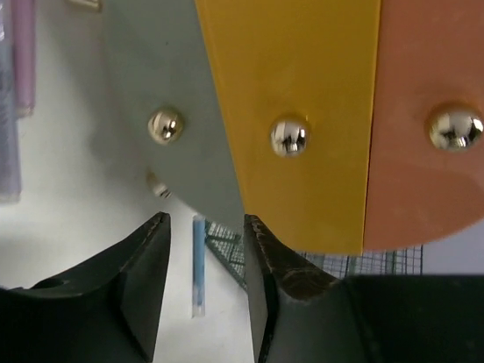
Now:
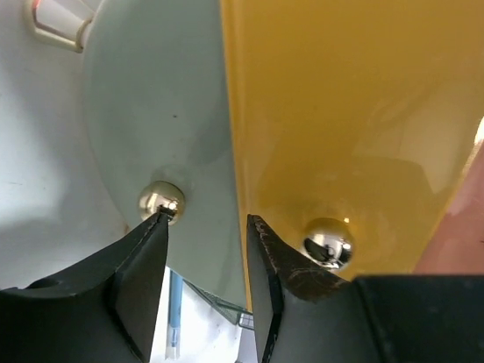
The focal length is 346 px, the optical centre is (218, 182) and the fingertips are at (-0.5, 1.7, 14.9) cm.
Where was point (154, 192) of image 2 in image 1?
[158, 115]
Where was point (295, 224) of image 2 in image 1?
[264, 124]
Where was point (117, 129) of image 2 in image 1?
[127, 61]
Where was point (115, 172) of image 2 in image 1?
[129, 103]
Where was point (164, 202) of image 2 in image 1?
[166, 123]
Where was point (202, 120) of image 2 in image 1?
[185, 42]
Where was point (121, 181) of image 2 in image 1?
[134, 112]
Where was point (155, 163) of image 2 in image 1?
[157, 89]
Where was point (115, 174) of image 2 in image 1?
[129, 106]
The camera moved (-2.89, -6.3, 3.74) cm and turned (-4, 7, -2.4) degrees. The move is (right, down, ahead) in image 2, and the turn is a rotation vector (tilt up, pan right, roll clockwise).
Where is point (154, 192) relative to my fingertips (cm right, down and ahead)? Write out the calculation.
In image 1: (158, 115)
Lens distortion: small
With the camera's turn undone = (158, 115) rotated by (4, -7, 2.4) degrees = (115, 84)
Disparity in y = 84 - 192 = -108 px
Pixels from centre = 84 - 182 = -98 px
Depth = (focal length × move down - pixels from centre × move ahead) / disparity = (346 × (-6.3) - (-98) × 3.74) / (-108) = (-2179.8 - (-366.52)) / (-108) = -1813.28 / (-108) = 16.8 cm
Right of the camera = (x - centre x) × depth / focal length = (154 - 218) × 16.8 / 346 = -3.1 cm
Down from the camera = (y - centre y) × depth / focal length = (192 - 182) × 16.8 / 346 = 0.5 cm
From the fingertips = (right, down, depth) - fingertips = (-3.1, 0.5, 16.8) - (-0.5, 1.7, 14.9) = (-2.6, -1.2, 1.9) cm
If I closed now, would that point be between the fingertips? no
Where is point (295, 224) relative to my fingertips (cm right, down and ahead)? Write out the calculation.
In image 1: (264, 124)
Lens distortion: small
With the camera's turn undone = (264, 124) rotated by (4, -7, 2.4) degrees = (225, 101)
Disparity in y = 101 - 224 = -123 px
Pixels from centre = 101 - 182 = -81 px
Depth = (focal length × move down - pixels from centre × move ahead) / disparity = (346 × (-6.3) - (-81) × 3.74) / (-123) = (-2179.8 - (-302.94)) / (-123) = -1876.86 / (-123) = 15.3 cm
Right of the camera = (x - centre x) × depth / focal length = (295 - 218) × 15.3 / 346 = 3.4 cm
Down from the camera = (y - centre y) × depth / focal length = (224 - 182) × 15.3 / 346 = 1.9 cm
From the fingertips = (right, down, depth) - fingertips = (3.4, 1.9, 15.3) - (-0.5, 1.7, 14.9) = (3.9, 0.2, 0.4) cm
If I closed now, would that point be between the fingertips? maybe
